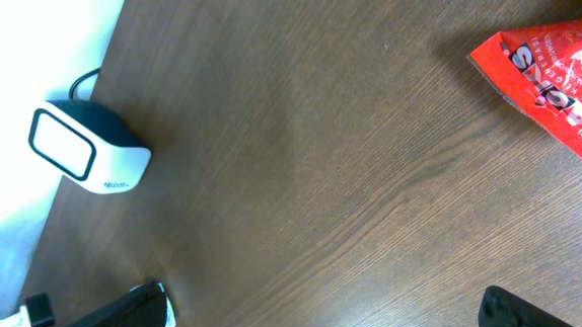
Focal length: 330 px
How far should I advance the hand so its fingertips are level with the red snack bag @ [564, 69]? -> 14.9 cm
Would a move to the left bring the gripper in line with the red snack bag @ [564, 69]? (Y/N) -> N
vertical gripper-frame offset to the red snack bag @ [564, 69]? -> up: 5.0 cm
